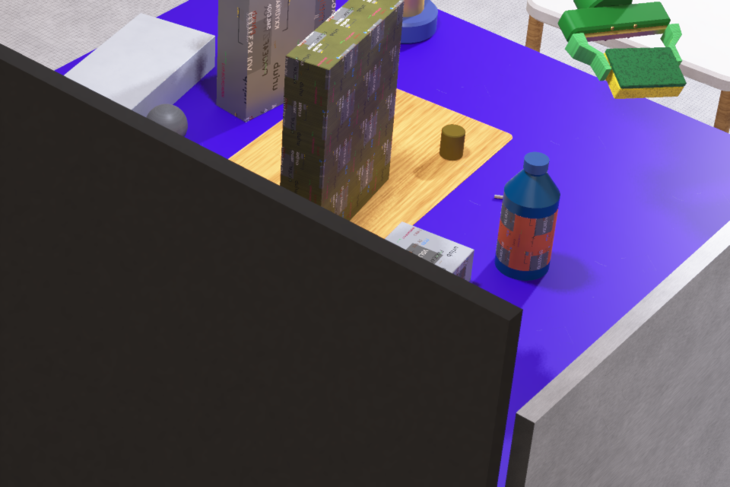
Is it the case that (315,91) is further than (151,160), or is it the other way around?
(315,91)

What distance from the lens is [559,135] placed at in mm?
2525

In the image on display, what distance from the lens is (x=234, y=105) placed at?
2.500 meters

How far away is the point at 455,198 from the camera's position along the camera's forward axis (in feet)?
7.831

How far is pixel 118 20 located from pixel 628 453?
7.906 ft

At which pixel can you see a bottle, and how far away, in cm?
(528, 221), 220.1 cm

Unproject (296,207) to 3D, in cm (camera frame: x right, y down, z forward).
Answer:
(-5.9, -3.1, 157.9)

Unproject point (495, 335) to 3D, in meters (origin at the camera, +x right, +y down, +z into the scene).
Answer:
(0.106, 0.074, 1.490)

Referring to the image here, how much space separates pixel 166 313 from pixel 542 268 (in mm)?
642

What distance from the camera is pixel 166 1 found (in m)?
4.106

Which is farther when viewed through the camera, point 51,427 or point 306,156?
point 306,156

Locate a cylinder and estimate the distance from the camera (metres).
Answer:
(452,142), 2.436 metres

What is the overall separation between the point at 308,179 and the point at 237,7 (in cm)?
32.2

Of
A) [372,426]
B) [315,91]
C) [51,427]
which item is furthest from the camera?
[315,91]

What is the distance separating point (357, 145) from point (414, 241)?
0.143 m

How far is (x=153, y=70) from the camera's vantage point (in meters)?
2.495

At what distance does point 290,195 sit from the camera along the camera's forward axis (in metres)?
1.593

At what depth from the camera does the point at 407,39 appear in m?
2.688

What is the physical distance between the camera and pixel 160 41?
255.7cm
